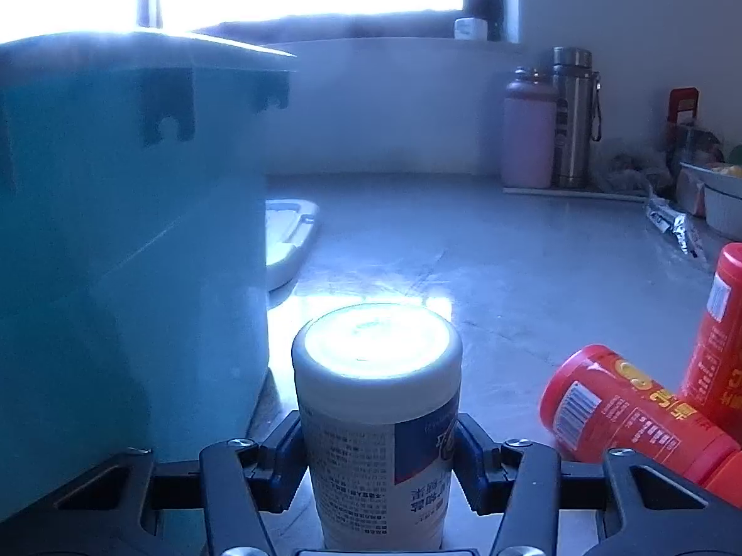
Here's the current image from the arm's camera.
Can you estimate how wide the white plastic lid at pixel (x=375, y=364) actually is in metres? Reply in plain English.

About 0.042 meters.

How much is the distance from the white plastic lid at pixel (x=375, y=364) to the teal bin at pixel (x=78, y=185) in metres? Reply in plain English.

I get 0.079 meters.

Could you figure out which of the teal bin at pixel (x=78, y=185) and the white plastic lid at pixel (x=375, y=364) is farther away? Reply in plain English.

Probably the white plastic lid.

